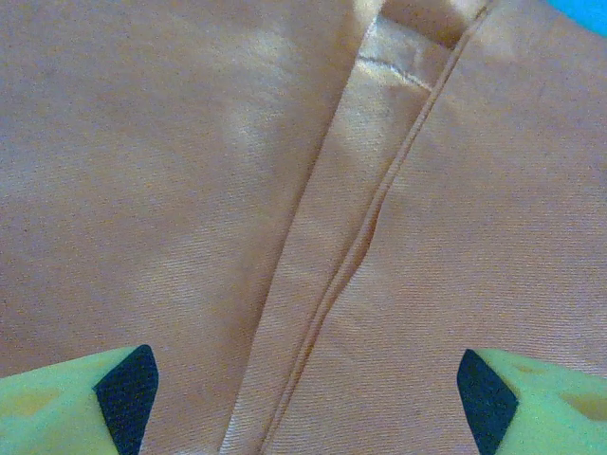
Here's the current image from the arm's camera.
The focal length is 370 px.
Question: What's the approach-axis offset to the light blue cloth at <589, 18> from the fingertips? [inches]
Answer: Roughly 4.6 inches.

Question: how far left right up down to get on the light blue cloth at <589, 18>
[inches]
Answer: The offset is 4.7 inches to the right and 2.9 inches up.

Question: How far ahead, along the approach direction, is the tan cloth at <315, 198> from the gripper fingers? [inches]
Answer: 3.3 inches forward.

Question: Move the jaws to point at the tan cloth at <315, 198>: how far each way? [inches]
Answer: Go 0.1 inches to the right and 0.1 inches up.

